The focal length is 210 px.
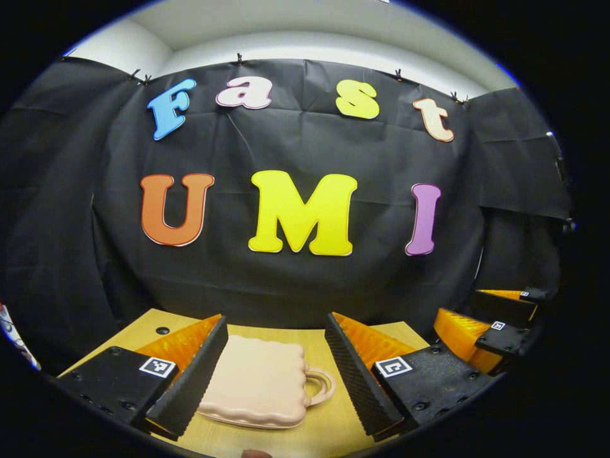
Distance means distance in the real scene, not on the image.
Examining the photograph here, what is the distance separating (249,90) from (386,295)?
1075 millimetres

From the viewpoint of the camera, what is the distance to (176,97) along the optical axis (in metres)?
0.586

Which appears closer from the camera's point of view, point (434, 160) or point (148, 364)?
point (148, 364)

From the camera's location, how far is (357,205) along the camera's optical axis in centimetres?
69.2

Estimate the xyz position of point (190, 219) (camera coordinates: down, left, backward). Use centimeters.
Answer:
(-3.8, 39.4, -62.6)

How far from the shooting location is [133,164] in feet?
1.892

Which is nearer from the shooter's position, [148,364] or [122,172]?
[148,364]

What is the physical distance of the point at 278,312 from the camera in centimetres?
68.9

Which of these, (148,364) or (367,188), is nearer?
(148,364)

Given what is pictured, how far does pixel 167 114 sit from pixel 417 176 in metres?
1.083

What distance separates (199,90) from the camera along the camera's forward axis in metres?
0.601

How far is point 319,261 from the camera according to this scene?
26.86 inches

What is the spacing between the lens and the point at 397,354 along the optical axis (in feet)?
0.288

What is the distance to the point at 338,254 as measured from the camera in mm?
681

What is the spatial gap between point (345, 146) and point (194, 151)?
1.807 feet

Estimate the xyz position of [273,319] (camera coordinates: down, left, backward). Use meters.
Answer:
(0.388, 0.111, -0.690)

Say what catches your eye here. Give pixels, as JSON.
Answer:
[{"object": "pale pink suitcase", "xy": [258, 381]}, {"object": "wooden table", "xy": [321, 433]}]

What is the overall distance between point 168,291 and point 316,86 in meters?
1.114
